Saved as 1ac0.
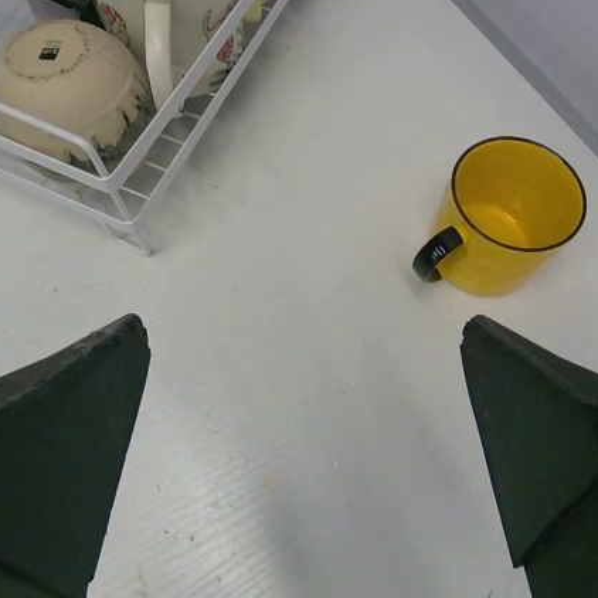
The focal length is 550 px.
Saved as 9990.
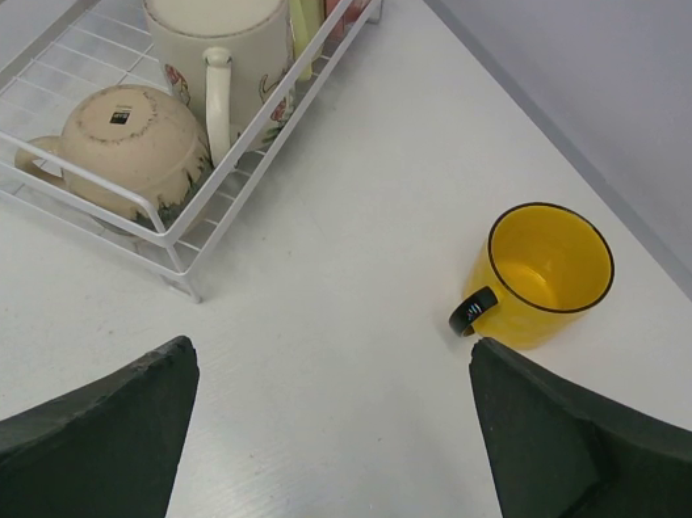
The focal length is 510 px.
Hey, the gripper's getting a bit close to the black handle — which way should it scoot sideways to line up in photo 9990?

right

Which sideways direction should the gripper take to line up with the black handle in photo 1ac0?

right

